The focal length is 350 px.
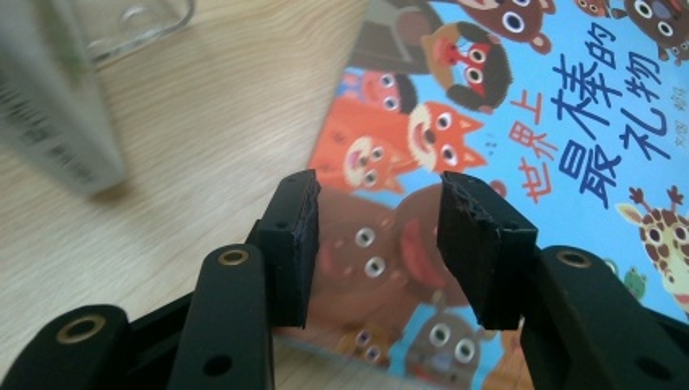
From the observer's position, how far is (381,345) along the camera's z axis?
0.10 meters

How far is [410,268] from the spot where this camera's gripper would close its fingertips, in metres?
0.03

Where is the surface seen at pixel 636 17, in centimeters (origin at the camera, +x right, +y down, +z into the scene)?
(15.7, -9.6, 18.9)

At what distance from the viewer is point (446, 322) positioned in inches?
4.42

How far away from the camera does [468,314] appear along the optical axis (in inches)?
4.52

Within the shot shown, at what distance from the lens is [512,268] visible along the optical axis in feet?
0.24

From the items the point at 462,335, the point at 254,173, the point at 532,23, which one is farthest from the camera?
the point at 532,23

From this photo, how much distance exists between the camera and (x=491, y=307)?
76mm

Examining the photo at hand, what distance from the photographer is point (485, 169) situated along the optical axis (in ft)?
0.44

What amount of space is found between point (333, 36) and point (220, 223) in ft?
0.32

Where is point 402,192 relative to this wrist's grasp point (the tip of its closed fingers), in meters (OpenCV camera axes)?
(0.010, -0.003, 0.010)

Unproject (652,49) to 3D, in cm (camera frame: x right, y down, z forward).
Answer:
(16.2, -7.7, 18.4)

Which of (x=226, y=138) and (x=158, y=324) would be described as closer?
(x=158, y=324)

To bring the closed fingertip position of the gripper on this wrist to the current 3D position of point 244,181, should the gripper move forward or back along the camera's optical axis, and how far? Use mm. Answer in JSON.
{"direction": "forward", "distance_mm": 19}

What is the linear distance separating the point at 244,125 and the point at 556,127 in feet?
0.43

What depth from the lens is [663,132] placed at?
0.548 feet

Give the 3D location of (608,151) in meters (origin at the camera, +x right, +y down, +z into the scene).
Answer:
(0.116, -0.019, 0.154)

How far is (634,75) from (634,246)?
0.297 ft

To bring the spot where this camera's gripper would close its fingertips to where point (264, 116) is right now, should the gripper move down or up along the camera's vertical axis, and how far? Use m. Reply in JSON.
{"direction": "up", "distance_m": 0.033}

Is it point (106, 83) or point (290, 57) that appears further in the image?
point (290, 57)

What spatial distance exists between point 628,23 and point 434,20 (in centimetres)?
11.8

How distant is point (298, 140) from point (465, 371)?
100mm

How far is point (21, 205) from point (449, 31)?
0.17 metres

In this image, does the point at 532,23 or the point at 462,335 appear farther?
the point at 532,23

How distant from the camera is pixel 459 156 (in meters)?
0.13

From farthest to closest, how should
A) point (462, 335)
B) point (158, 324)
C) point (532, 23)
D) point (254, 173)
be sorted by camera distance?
1. point (532, 23)
2. point (254, 173)
3. point (462, 335)
4. point (158, 324)

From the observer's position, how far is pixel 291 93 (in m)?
0.15
